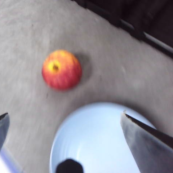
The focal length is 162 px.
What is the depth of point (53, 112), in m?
0.347
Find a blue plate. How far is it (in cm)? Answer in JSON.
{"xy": [100, 137], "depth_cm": 30.4}
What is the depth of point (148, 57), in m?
0.299
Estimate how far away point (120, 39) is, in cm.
32.4
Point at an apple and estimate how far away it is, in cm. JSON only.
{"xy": [61, 70], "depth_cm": 28.6}
